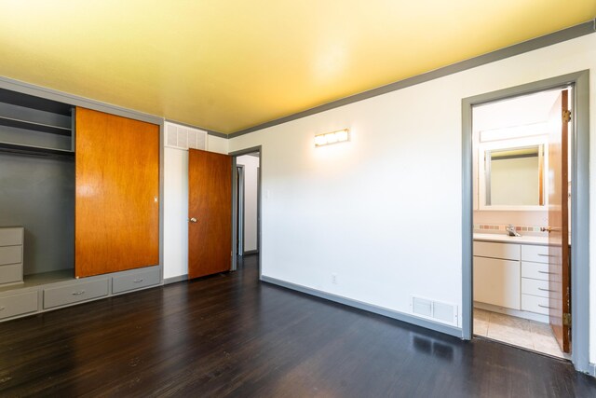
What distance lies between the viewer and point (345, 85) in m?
2.83

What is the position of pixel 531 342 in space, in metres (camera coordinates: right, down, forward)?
(2.13, 1.31, 2.27)

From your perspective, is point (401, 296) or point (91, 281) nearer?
point (401, 296)

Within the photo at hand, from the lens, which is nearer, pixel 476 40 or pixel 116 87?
pixel 476 40

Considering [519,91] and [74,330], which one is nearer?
[519,91]

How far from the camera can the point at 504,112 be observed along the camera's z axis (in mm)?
3227

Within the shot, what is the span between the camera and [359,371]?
1892mm

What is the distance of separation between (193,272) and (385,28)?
4195mm

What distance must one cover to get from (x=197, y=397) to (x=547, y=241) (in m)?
3.60

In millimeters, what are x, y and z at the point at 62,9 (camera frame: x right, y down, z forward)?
(-1625, -1306, 1720)

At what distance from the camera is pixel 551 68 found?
6.44ft

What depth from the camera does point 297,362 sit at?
6.59 feet

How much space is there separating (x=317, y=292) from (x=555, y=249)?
2.53 meters

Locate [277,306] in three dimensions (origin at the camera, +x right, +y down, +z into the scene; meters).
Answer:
(-0.25, 1.35, 3.13)

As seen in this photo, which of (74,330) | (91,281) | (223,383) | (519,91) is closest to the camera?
(223,383)

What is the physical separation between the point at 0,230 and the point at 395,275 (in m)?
4.36

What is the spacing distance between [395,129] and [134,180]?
3.63m

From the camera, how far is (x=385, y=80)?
2711 millimetres

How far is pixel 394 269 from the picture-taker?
274 cm

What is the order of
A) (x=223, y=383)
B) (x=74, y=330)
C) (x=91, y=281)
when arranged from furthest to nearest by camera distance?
(x=91, y=281) → (x=74, y=330) → (x=223, y=383)

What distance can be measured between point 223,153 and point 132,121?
1.56 metres

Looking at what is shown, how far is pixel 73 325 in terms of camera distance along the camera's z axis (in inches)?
103

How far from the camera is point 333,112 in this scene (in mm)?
3309
